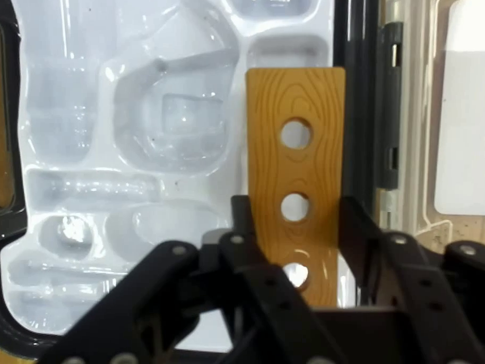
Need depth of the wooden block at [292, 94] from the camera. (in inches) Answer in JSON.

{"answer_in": 6.1}

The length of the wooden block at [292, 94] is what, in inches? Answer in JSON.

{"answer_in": 3.2}

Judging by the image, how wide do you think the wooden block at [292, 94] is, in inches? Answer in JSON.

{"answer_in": 1.5}

